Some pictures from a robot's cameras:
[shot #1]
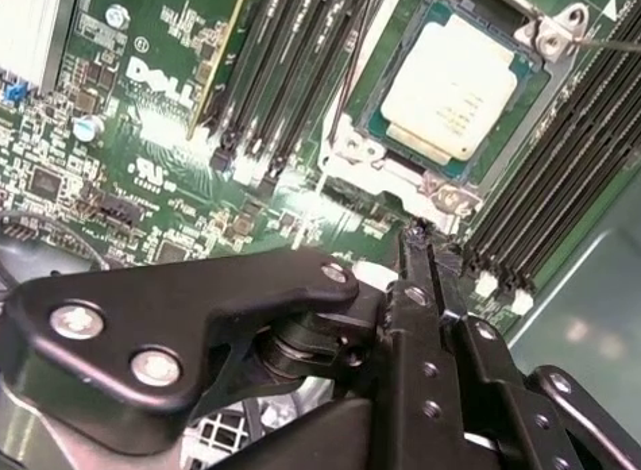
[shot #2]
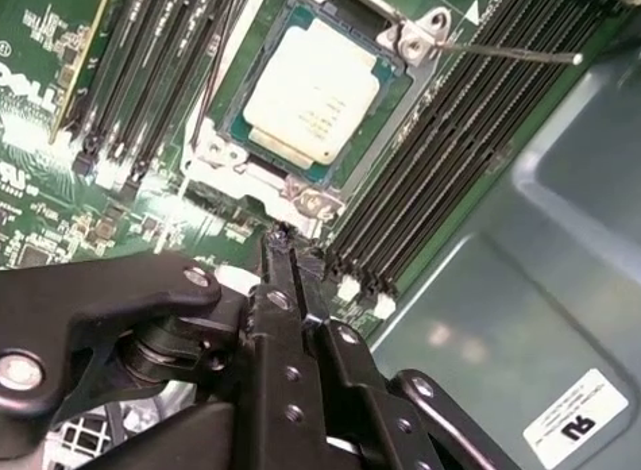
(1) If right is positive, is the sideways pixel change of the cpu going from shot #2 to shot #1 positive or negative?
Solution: Positive
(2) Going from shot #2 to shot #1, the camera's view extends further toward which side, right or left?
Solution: Left
